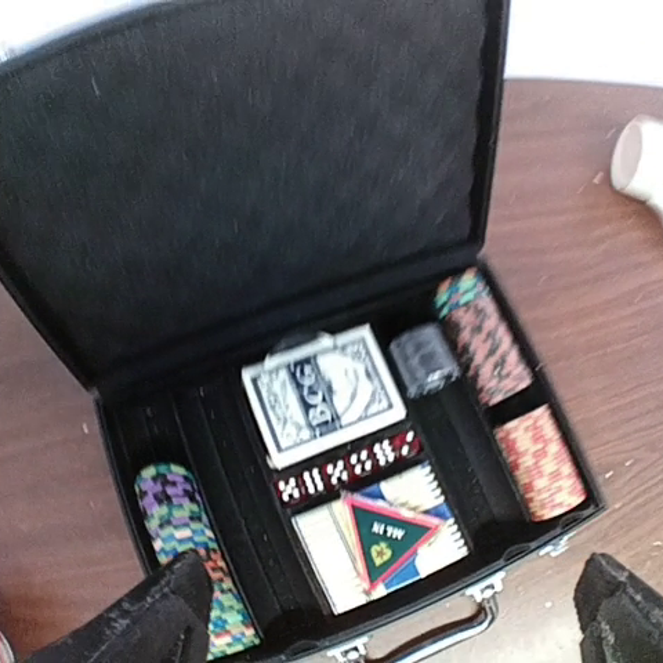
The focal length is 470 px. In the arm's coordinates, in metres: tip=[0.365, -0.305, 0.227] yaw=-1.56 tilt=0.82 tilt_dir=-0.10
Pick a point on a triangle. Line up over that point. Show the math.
Triangle: pixel (391, 532)
Going straight down, the gripper lands at: (355, 547)
Gap right in the image ≈ 0.021 m
Gap up in the image ≈ 0.010 m
Image right, in the arm's axes = (cos(yaw), sin(yaw)) = (cos(-1.56), sin(-1.56)) = (0.011, -1.000)
Image up, in the arm's axes = (-sin(yaw), cos(yaw)) = (1.000, 0.011)
Move = gap right × image right + gap up × image up = 0.021 × (0.011, -1.000) + 0.010 × (1.000, 0.011) = (0.010, -0.021) m
Goal = tip + move = (0.365, -0.305) + (0.010, -0.021) = (0.375, -0.326) m
Distance to move = √(0.010² + (-0.021)²) = 0.023 m
Lined up before the move (within 0.02 m)? 0.023 ≥ 0.02, so no
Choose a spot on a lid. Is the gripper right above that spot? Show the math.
Lid: pixel (185, 171)
Going straight down, the gripper lands at: (355, 547)
Gap right in the image ≈ -0.098 m
Gap up in the image ≈ 0.173 m
Image right, in the arm's axes = (cos(yaw), sin(yaw)) = (cos(-1.56), sin(-1.56)) = (0.011, -1.000)
Image up, in the arm's axes = (-sin(yaw), cos(yaw)) = (1.000, 0.011)
Move = gap right × image right + gap up × image up = -0.098 × (0.011, -1.000) + 0.173 × (1.000, 0.011) = (0.172, 0.100) m
Goal = tip + move = (0.365, -0.305) + (0.172, 0.100) = (0.537, -0.205) m
Distance to move = √(0.172² + 0.100²) = 0.199 m
Lined up (within 0.02 m)? 0.199 ≥ 0.02, so no
